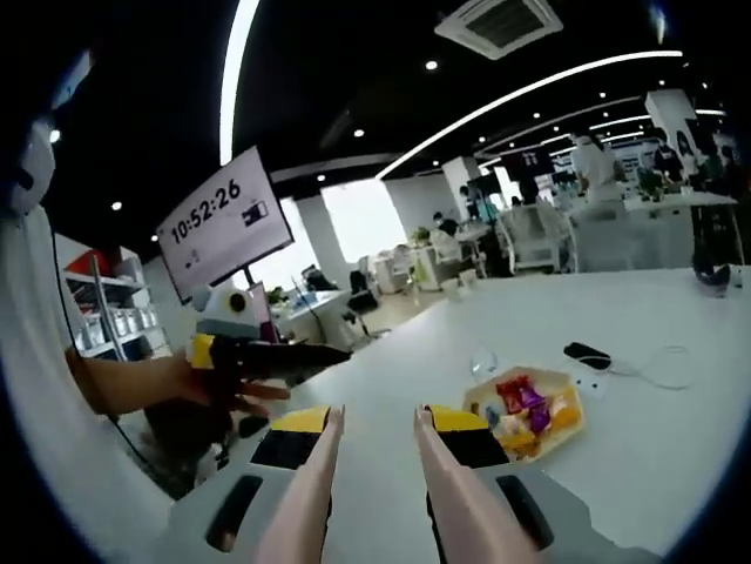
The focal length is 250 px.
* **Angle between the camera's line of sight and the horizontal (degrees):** 8
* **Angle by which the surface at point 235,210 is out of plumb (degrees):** 6
